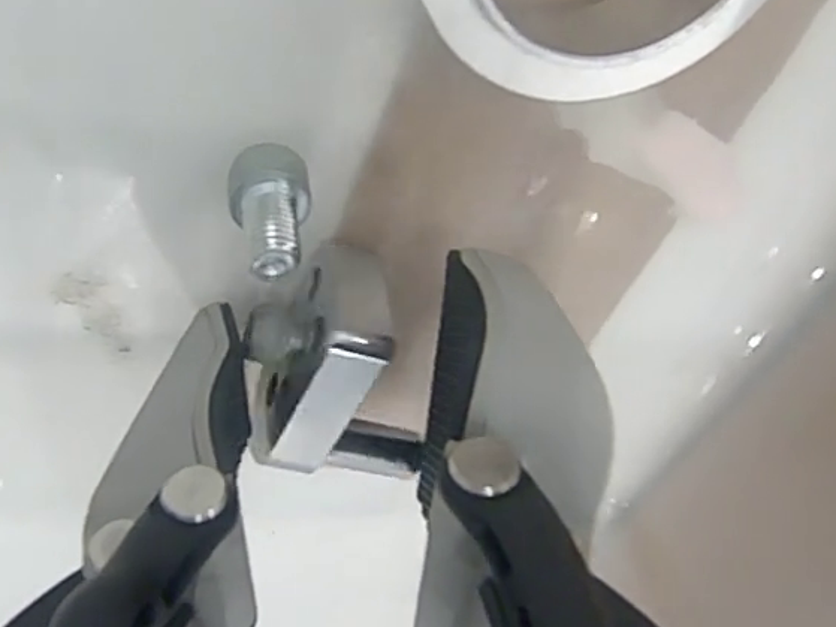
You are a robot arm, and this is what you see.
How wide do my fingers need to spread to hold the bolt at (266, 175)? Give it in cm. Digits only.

1.2

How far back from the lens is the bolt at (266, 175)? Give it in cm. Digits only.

10.7

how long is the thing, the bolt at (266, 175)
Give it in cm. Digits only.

2.0

